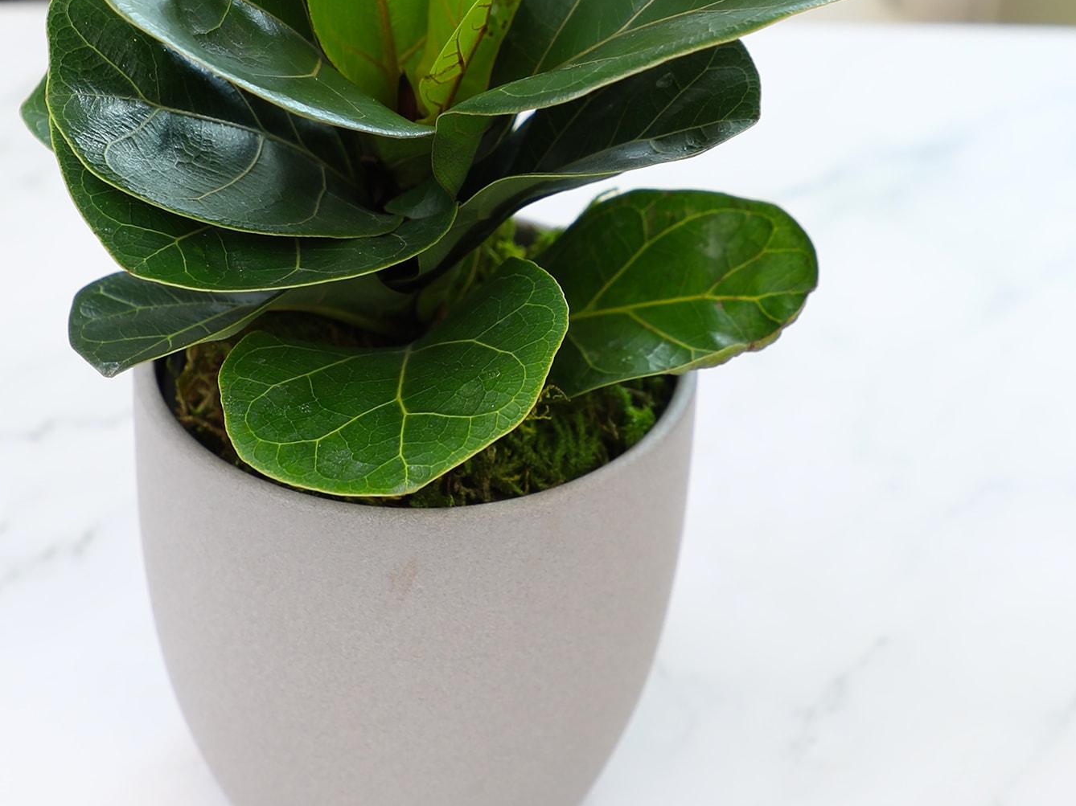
Measure the potted fiddle leaf fig near column 391, row 254 to the matte ceramic pot near column 405, row 646, straight line. I need it in inches. No need to be exact.
About 4 inches.
